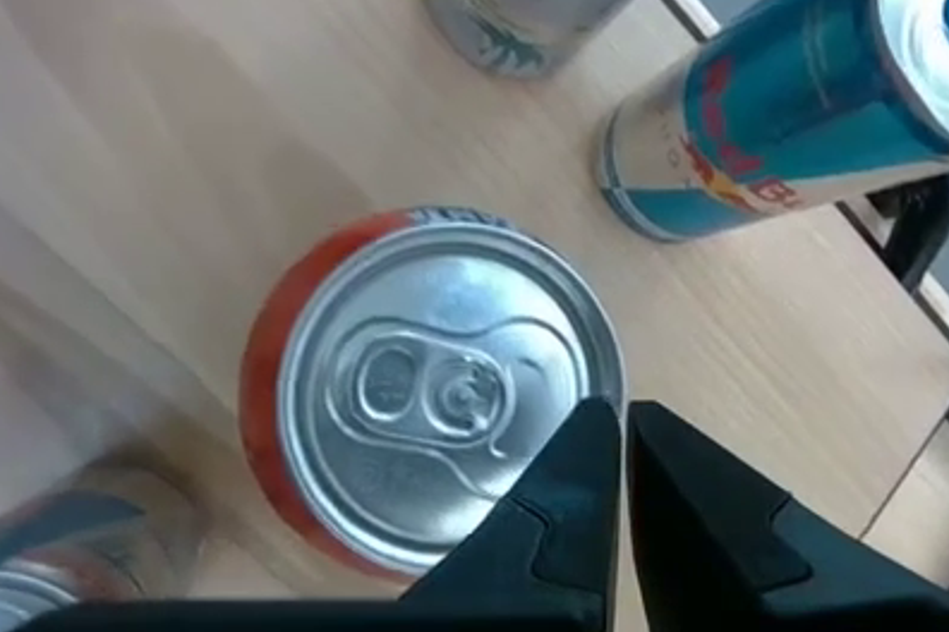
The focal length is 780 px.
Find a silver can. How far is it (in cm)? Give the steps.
Pixel: (432, 341)
Opposite edges: (268, 497), (552, 253)
Apparent size = √((552 − 268)² + (497 − 253)²) = 374 px
Actual size ≈ 5.8 cm
Depth = focal length × actual size ÷ apparent size = 780 × 5.8 ÷ 374 = 12.1 cm
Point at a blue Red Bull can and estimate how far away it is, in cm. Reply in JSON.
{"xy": [895, 73], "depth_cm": 13.7}
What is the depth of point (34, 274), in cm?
24.4
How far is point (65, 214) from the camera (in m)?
0.21
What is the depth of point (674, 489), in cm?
7.8
